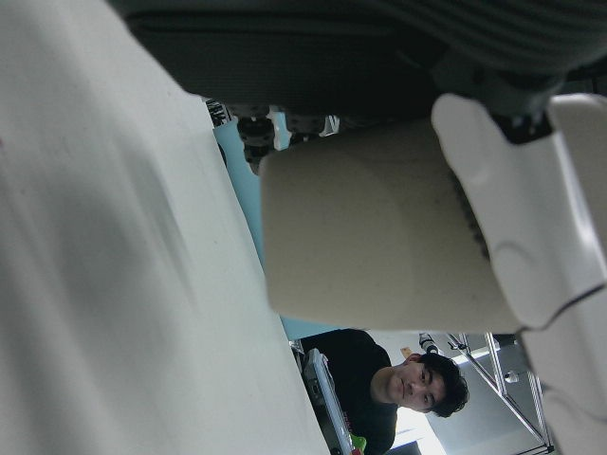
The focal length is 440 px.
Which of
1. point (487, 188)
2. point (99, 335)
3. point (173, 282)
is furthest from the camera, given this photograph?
point (173, 282)

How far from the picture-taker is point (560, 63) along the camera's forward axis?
0.208 ft

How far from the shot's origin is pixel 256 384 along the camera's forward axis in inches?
12.79

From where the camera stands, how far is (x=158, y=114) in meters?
0.31

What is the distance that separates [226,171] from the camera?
1.838 feet

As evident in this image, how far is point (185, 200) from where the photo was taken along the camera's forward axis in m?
0.30

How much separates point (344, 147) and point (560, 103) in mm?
51

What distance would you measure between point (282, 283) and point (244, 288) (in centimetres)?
29.3

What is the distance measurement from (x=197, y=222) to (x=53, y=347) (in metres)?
0.20

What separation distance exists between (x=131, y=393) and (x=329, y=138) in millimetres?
106

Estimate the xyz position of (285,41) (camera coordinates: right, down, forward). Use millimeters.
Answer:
(-4, -33, 80)

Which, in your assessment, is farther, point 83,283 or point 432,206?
point 83,283

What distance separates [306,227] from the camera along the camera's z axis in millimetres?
114

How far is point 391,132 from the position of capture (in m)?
0.11

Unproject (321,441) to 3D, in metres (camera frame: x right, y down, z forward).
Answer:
(0.022, 0.282, 0.573)

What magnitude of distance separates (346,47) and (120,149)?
6.52 inches

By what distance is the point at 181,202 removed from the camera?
290 millimetres

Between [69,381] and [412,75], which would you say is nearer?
[412,75]

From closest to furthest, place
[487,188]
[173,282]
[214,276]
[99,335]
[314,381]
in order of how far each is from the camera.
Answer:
[487,188] → [99,335] → [173,282] → [214,276] → [314,381]

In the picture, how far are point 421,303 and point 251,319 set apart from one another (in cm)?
30.2

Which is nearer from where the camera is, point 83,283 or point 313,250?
point 313,250

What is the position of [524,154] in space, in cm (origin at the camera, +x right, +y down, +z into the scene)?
(3.5, -1.1, 7.1)

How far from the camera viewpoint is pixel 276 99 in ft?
0.32
